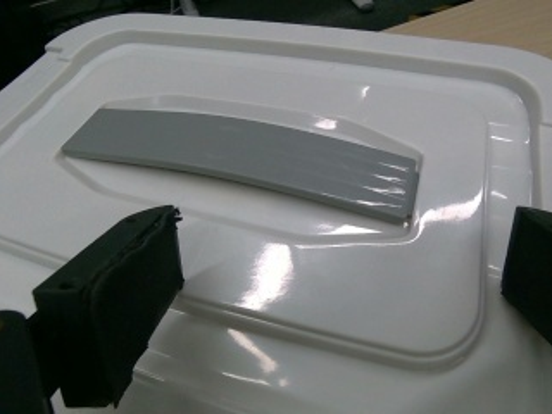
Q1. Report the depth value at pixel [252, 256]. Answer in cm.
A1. 11.2 cm.

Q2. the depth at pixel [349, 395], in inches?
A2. 3.3 in or so.

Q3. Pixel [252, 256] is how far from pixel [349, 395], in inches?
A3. Around 1.8 in, point to point.

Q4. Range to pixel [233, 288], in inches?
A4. I'd say 4.1 in.

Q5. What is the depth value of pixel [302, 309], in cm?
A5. It's about 9.8 cm away.

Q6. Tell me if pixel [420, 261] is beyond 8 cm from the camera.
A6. yes

